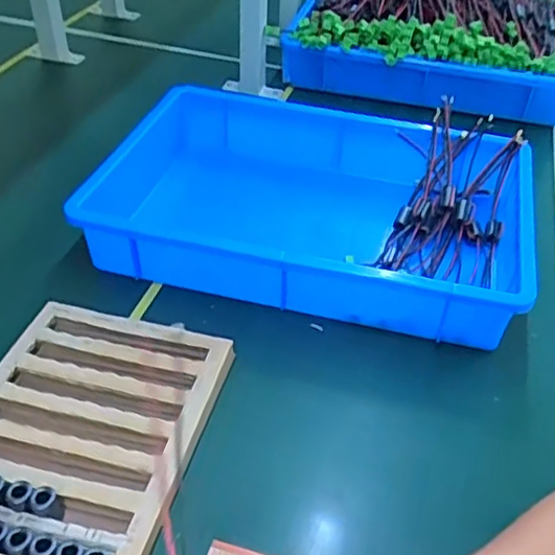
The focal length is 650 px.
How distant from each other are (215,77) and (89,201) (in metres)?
0.46

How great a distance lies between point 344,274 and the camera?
55.8 cm

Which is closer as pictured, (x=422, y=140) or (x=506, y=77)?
(x=422, y=140)

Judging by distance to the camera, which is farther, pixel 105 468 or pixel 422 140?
pixel 422 140

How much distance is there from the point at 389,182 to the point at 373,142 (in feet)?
0.18

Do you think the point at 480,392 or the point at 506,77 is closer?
the point at 480,392

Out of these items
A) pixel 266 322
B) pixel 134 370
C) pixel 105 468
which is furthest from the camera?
pixel 266 322

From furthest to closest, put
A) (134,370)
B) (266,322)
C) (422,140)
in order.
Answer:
(422,140)
(266,322)
(134,370)

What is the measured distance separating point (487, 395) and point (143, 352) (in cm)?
30.1

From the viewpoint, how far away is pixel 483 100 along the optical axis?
0.90 meters

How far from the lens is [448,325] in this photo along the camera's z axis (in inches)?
22.59

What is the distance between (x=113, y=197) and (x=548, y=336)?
0.44 metres

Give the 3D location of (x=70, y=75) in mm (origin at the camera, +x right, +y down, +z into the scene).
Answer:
(-300, -293, 958)

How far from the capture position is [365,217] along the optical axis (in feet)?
2.46

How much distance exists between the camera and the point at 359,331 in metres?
0.61

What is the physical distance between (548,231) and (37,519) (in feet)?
1.95

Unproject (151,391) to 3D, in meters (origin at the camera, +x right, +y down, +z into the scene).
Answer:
(-0.102, 0.092, 0.526)

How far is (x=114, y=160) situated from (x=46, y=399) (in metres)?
0.25

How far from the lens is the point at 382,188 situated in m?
0.79

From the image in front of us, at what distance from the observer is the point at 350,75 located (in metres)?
0.89

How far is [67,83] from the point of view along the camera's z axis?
951mm

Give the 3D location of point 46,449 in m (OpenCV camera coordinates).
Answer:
(-0.169, 0.127, 0.479)

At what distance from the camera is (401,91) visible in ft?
2.98
